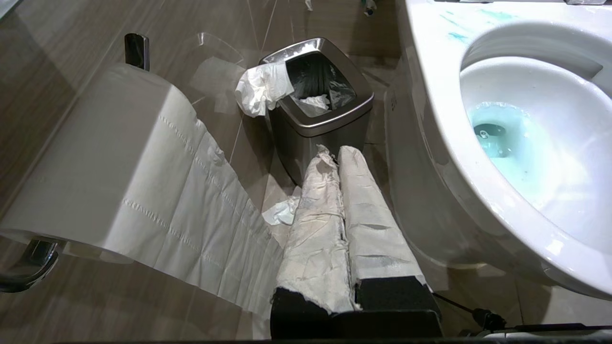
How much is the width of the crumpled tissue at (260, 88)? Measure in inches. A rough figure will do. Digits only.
4
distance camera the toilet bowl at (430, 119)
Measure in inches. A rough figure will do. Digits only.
17
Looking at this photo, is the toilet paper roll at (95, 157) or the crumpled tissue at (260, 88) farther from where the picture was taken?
crumpled tissue
